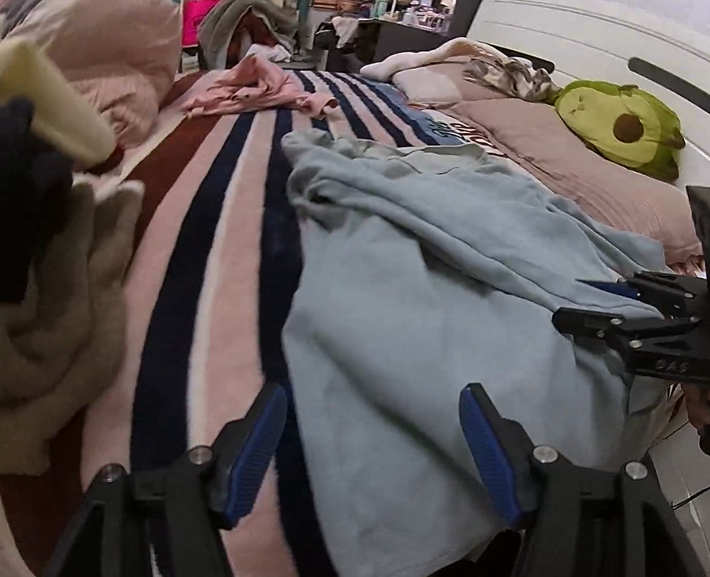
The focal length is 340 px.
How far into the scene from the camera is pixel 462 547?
117mm

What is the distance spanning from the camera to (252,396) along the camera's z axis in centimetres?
16.0

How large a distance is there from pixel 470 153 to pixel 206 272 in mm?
474

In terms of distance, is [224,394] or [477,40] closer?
[224,394]

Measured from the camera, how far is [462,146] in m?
0.526

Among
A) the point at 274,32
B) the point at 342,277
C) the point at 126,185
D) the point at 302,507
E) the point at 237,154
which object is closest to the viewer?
the point at 302,507

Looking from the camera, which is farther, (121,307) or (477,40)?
(477,40)

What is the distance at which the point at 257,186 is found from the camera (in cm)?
32.9

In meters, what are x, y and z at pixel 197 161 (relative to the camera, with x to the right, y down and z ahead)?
(-0.198, -0.160, 0.364)

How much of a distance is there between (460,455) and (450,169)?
0.406 m

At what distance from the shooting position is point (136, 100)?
15.16 inches

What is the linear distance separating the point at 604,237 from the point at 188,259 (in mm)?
475

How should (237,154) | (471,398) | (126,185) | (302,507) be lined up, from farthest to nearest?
(237,154) > (126,185) > (302,507) > (471,398)

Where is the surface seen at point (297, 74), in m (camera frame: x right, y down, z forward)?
(-0.219, -0.783, 1.027)

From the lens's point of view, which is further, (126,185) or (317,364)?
(126,185)

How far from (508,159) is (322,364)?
60.5 centimetres

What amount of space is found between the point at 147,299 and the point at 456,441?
203mm

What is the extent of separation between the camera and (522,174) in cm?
51.1

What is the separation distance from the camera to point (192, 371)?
0.162 metres

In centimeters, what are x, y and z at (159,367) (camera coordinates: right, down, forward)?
(-10.9, 4.2, 15.9)

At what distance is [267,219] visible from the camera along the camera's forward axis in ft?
0.929

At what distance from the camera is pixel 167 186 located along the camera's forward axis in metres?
0.306

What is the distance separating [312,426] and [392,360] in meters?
0.051
